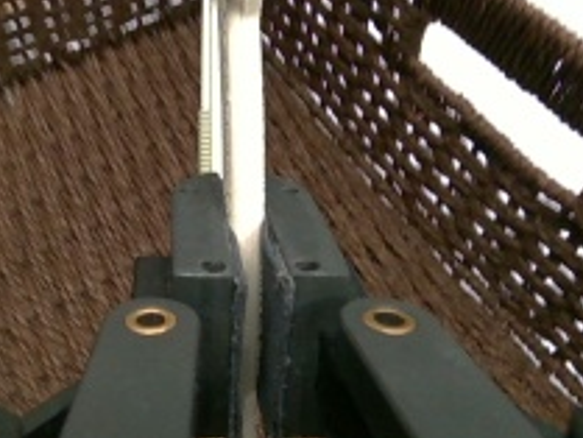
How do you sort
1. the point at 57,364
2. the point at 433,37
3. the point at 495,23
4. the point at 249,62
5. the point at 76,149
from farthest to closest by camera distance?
1. the point at 433,37
2. the point at 76,149
3. the point at 57,364
4. the point at 495,23
5. the point at 249,62

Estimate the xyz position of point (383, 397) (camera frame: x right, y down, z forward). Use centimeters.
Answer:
(0.9, 1.8, 6.4)

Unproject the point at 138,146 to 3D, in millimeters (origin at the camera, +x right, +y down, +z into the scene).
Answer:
(-77, -36, 295)

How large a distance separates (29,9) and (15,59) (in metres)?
0.029

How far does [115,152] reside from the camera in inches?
11.44

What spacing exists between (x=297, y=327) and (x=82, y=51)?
0.285 metres

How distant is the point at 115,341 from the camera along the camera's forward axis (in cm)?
6.7

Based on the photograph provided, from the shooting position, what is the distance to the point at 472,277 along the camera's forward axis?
27.7cm

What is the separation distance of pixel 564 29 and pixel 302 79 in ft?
0.483

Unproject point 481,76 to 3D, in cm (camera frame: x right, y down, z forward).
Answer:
(10.4, -8.0, 36.2)

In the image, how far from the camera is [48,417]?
0.219 ft

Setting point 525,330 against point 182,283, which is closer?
point 182,283

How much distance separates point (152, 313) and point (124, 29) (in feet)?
0.954

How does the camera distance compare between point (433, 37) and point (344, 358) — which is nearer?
point (344, 358)

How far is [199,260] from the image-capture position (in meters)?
0.082

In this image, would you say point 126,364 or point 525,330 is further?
point 525,330

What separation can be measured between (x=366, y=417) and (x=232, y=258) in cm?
2.7

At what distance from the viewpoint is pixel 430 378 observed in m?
0.067

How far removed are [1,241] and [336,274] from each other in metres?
0.222

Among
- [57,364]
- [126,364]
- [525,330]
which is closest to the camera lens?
[126,364]

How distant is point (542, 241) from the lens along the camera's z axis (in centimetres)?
24.2

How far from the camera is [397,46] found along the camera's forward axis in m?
0.257

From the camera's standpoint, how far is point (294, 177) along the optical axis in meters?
0.297
